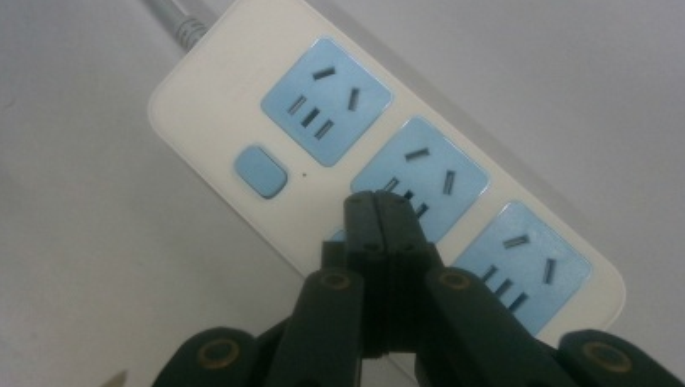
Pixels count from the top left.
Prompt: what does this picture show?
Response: a black robot gripper is held over a white power strip with light blue sockets, lying on a plain grey surface.

Prompt: Give me the direct distance from the spot at x=303, y=92 to the power strip at x=239, y=95.
Response: About 2.3 cm

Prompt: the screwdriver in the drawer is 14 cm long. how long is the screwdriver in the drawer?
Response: the screwdriver is 14 cm long.

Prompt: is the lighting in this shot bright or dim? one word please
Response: dim

